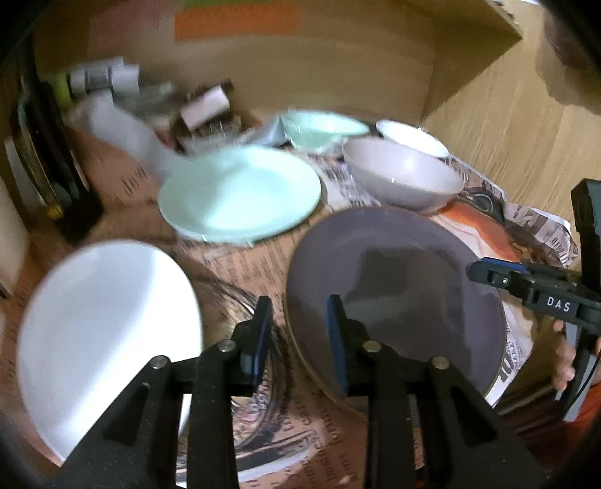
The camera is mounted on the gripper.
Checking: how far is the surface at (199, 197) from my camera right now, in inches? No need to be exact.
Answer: 10 in.
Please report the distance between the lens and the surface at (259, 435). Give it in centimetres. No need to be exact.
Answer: 10 cm.
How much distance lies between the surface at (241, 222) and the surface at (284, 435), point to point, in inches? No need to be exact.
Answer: 7 in.
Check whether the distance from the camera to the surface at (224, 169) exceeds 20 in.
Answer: No.
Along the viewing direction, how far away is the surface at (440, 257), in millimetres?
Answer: 191 mm.
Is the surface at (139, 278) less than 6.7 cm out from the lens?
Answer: No.
